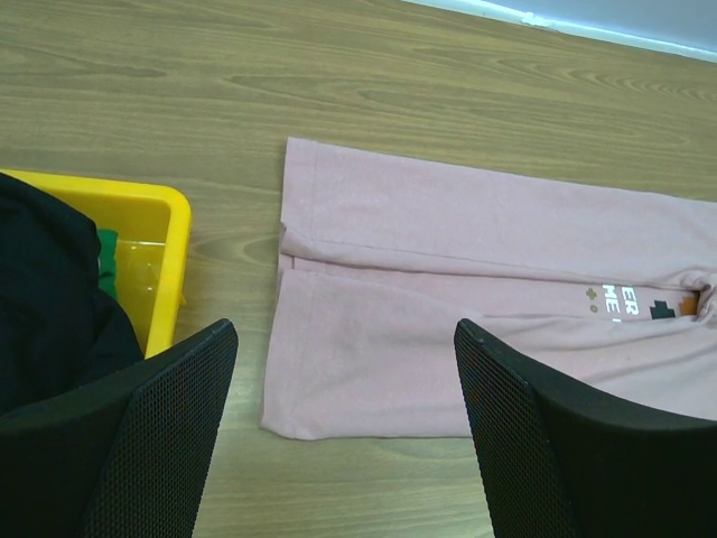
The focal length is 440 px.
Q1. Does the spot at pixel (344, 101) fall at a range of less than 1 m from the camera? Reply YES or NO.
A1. YES

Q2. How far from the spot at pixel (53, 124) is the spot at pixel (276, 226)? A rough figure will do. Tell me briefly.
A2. Just about 0.19 m.

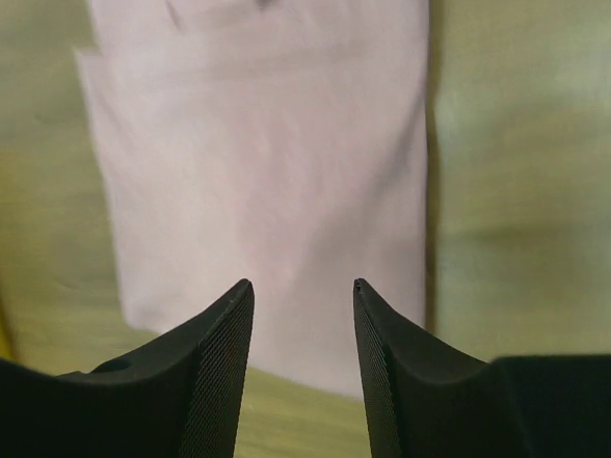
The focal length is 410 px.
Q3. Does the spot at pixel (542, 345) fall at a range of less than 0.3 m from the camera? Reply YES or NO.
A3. YES

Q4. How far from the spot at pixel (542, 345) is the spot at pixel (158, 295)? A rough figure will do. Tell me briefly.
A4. Just about 0.27 m.

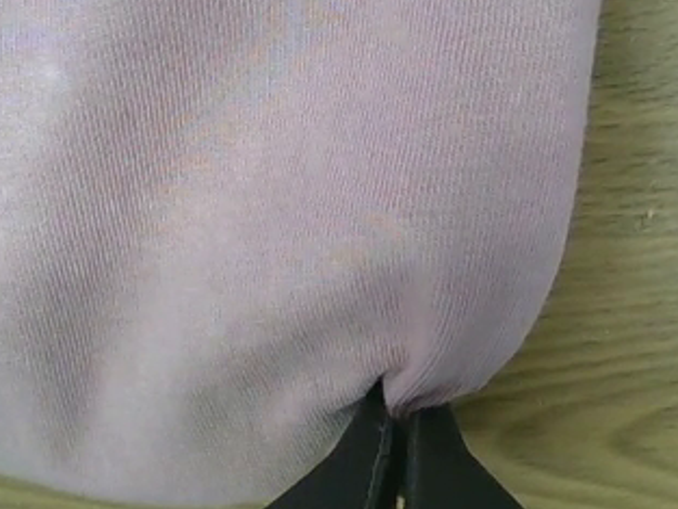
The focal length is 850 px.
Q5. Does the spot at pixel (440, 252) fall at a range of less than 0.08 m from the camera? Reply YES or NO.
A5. NO

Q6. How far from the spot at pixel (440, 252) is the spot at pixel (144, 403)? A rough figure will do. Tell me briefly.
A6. Just about 0.06 m.

